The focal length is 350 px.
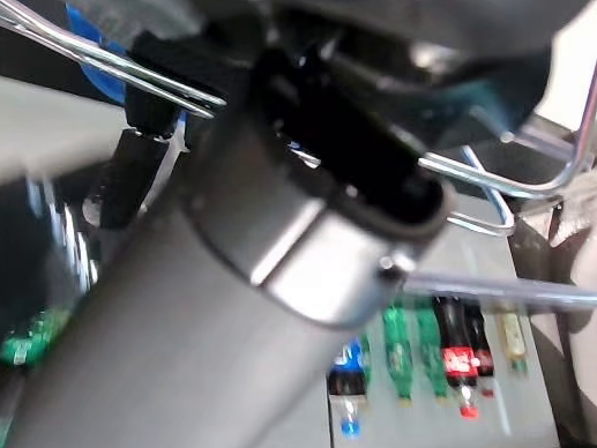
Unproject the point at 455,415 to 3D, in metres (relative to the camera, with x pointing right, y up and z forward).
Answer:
(0.391, -0.477, 0.881)

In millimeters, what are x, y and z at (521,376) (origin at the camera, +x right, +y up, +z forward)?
(645, -444, 1027)

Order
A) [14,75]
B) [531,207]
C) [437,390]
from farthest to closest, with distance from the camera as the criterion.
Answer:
[531,207] → [437,390] → [14,75]

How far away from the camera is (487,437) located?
2.941 ft

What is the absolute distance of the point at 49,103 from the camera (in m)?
0.617

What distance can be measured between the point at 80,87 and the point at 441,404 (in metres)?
1.074

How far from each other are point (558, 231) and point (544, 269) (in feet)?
0.469

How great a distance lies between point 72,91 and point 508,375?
1.292 meters

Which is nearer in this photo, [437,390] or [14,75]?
[14,75]

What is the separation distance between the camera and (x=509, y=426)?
0.940 meters

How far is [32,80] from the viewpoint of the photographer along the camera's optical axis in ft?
2.022

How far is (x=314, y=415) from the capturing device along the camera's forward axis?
75.0 centimetres

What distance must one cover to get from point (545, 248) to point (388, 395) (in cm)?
83.8

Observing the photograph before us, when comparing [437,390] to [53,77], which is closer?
[53,77]

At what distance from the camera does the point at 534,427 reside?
3.190 ft

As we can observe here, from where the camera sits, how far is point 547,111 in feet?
3.417

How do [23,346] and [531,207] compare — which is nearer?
[23,346]

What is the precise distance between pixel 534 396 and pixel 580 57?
0.917 m

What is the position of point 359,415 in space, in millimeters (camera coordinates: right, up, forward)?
(136, -428, 786)

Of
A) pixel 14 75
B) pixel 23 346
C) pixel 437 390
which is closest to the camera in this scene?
pixel 23 346

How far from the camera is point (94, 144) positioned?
0.619m

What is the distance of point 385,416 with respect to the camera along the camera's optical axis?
806mm

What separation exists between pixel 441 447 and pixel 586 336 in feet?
2.371
